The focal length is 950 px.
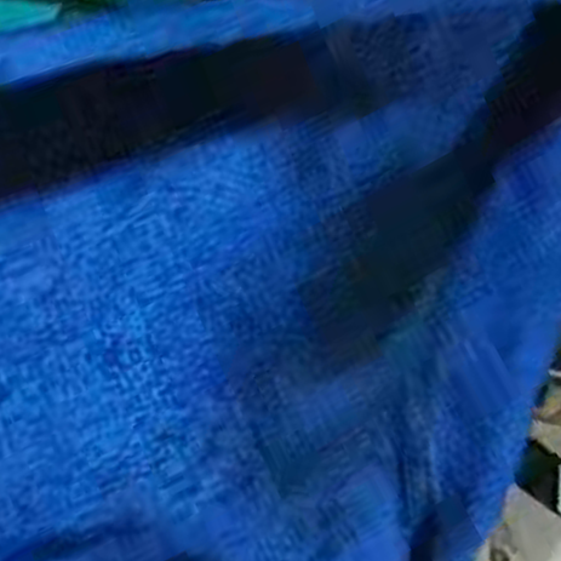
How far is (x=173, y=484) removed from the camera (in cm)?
63.1

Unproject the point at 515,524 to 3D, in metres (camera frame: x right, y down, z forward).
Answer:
(0.330, 0.339, 1.361)

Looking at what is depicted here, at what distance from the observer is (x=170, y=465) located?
24.93 inches

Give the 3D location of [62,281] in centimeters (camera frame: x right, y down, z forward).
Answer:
(-14.1, 0.0, 63.1)

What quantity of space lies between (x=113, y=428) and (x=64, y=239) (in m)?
0.13

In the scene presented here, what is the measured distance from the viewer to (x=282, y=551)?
0.68 meters

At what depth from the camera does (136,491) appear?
0.63 meters

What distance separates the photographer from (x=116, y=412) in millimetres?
626

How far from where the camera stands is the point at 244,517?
0.66 metres

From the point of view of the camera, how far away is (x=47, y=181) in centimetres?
62.5

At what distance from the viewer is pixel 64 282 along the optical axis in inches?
24.84

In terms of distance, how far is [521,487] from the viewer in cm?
135.7

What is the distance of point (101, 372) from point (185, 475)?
3.39 inches

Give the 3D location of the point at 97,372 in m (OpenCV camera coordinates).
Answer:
(-0.117, 0.058, 0.627)
